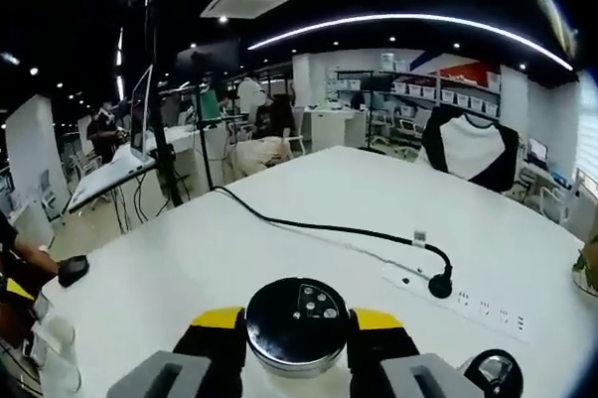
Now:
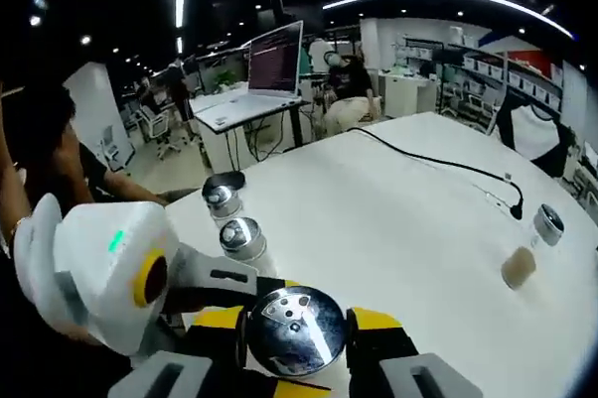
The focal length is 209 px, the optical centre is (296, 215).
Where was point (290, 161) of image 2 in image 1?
[134, 241]
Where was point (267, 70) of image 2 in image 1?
[135, 127]
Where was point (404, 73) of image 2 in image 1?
[332, 107]
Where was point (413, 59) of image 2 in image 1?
[344, 91]
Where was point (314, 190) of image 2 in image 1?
[130, 287]
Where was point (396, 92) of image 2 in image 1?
[323, 127]
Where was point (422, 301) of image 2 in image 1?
out of view
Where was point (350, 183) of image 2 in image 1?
[166, 277]
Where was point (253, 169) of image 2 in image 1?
[98, 252]
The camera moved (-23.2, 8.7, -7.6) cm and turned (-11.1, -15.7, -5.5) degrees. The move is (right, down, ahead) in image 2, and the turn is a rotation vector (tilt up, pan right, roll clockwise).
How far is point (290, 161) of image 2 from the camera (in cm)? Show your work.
Same point in image 1: (134, 241)
Lens distortion: too large to triangulate
Depth by eye ≈ 50.1 cm
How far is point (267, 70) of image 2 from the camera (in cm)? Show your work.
Same point in image 1: (135, 127)
Lens distortion: too large to triangulate
Depth by eye ≈ 58.3 cm
